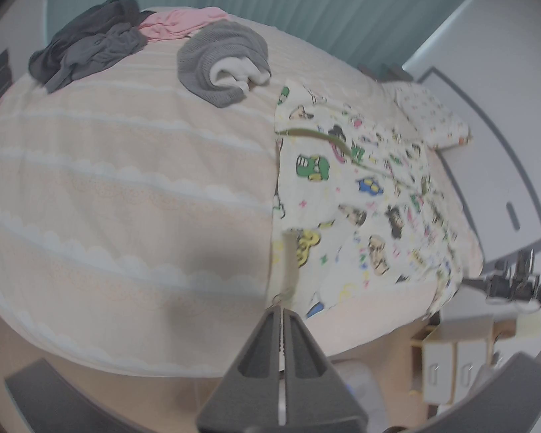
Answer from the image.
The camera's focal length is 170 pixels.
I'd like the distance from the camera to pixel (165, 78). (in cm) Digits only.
20.1
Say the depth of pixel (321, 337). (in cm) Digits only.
13.5
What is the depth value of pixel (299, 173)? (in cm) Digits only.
19.6
